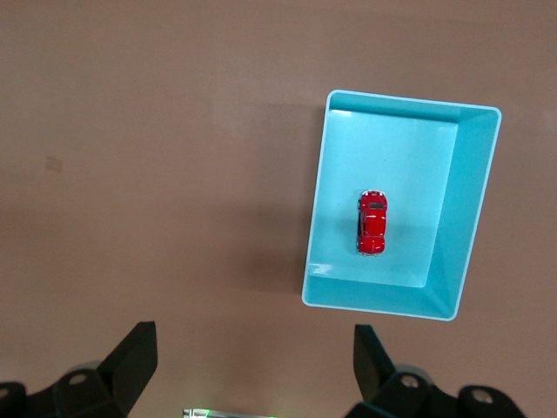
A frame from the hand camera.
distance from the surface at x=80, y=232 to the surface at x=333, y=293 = 47 cm
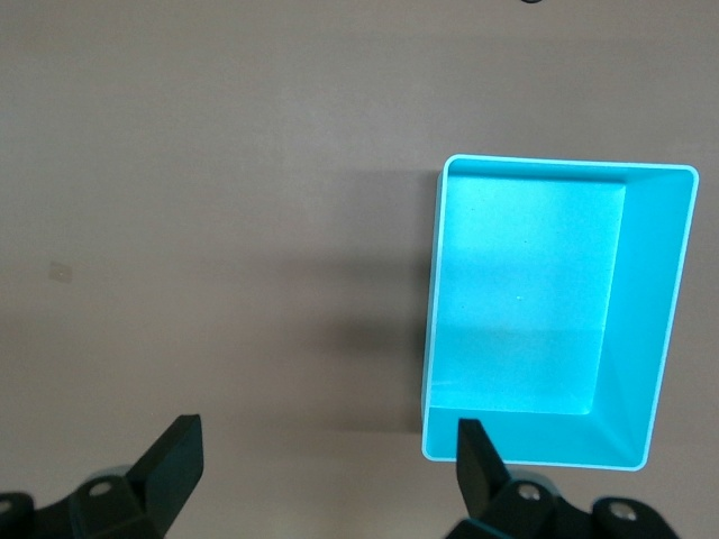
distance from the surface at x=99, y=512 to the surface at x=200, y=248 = 47 cm
